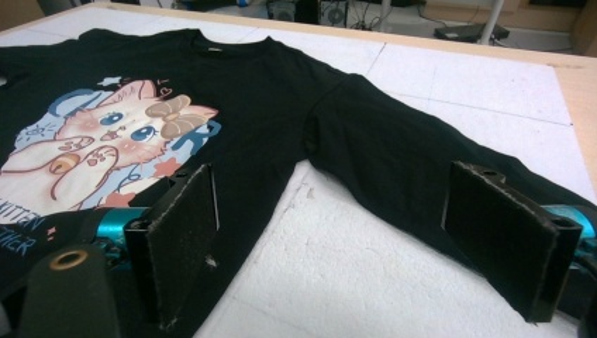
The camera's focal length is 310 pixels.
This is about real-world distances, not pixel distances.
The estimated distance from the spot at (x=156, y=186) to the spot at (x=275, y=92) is 0.155 m.
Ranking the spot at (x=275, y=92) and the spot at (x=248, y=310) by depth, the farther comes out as the spot at (x=275, y=92).
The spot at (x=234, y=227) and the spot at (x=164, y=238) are 0.136 m apart.
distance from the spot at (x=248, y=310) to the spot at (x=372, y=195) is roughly 0.111 m
